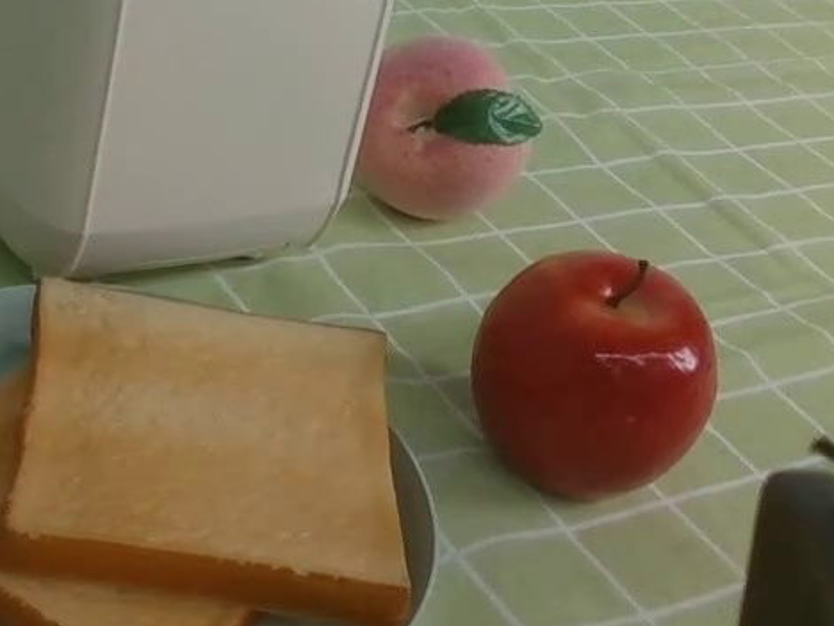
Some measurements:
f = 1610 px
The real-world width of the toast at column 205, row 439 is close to eleven centimetres.
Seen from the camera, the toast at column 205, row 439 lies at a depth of forty-seven centimetres.
